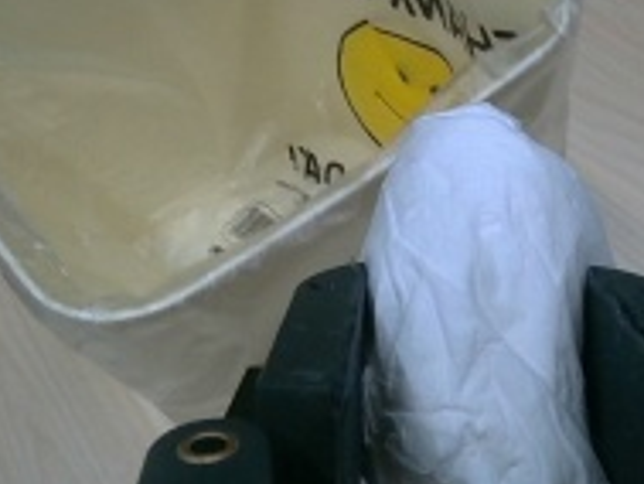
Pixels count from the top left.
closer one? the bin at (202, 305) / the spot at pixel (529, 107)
bin at (202, 305)
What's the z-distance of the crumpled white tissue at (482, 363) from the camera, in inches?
3.4
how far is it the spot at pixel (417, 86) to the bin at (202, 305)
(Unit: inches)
6.4
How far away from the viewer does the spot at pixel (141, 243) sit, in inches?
13.1
